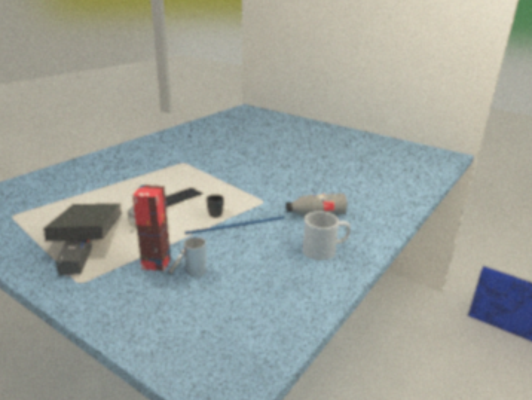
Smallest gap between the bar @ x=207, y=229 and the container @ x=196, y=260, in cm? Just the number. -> 13.3
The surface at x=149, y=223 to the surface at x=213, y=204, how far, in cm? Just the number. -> 25.6
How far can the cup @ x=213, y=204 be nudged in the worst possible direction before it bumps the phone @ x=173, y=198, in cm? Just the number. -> 8.3
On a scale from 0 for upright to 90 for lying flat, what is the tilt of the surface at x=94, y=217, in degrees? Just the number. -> 77
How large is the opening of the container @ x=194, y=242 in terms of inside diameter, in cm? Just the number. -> 4.3
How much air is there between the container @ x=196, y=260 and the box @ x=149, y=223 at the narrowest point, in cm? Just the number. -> 4.6
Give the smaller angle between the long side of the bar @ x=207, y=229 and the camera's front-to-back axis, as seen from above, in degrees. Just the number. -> 70
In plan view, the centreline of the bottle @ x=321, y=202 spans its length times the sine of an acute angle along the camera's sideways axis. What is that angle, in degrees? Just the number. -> 81
